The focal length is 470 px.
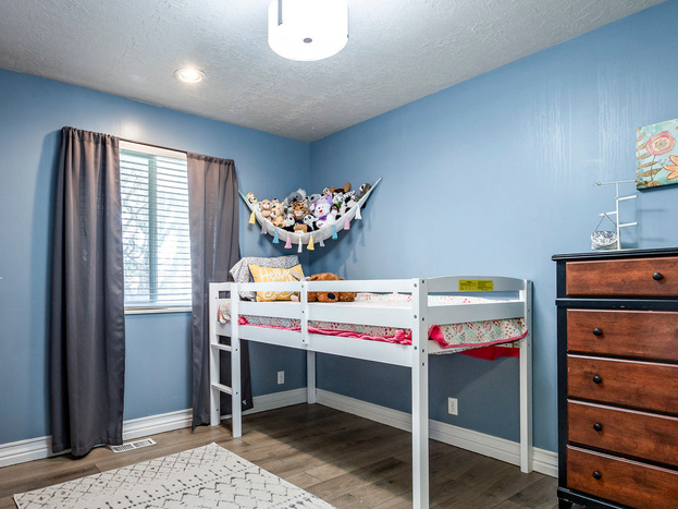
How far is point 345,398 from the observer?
3.85 meters

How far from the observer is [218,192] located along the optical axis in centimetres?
361

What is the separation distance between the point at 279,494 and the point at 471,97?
8.57 ft

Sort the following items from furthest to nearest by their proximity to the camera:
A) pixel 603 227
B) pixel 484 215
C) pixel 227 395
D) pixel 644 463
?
1. pixel 227 395
2. pixel 484 215
3. pixel 603 227
4. pixel 644 463

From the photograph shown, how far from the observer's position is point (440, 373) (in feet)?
10.6

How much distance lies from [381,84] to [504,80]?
74 centimetres

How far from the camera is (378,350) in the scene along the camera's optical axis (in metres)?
2.24

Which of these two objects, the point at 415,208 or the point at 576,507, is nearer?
the point at 576,507

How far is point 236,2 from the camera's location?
2.16 metres

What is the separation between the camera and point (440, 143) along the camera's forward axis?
10.8 feet

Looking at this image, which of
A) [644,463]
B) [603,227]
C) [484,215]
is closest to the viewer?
[644,463]

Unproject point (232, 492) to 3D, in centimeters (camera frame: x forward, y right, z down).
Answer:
(228, -55, 121)

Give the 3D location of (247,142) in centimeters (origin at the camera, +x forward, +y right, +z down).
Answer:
(389, -78, -93)

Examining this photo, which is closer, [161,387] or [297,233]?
[161,387]

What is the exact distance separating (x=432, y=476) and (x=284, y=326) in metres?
1.21

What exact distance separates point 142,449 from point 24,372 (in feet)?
2.83

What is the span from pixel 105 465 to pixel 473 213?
107 inches

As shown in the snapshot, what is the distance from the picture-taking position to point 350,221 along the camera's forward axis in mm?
3890

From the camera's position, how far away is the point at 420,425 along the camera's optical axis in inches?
80.0

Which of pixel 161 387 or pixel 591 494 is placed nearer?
pixel 591 494

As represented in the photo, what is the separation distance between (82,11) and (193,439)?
258cm

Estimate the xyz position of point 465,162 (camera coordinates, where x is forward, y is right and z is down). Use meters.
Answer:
(3.14, 0.80, -0.58)

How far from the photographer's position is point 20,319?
8.70ft
